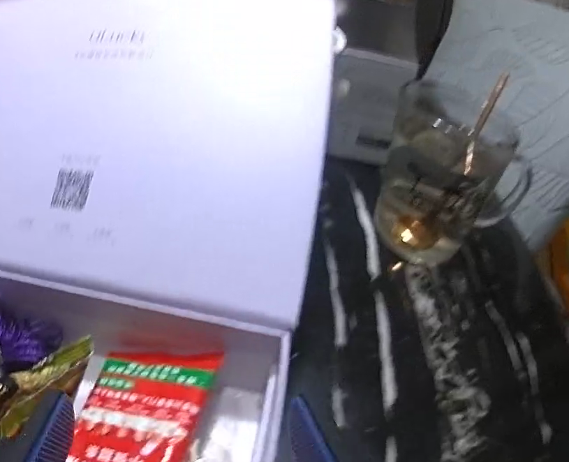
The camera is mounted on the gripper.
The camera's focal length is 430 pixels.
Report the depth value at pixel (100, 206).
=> Approx. 180 millimetres.
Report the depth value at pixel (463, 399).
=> Approx. 227 millimetres.
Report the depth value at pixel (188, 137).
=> Approx. 189 millimetres.
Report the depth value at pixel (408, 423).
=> Approx. 211 millimetres.
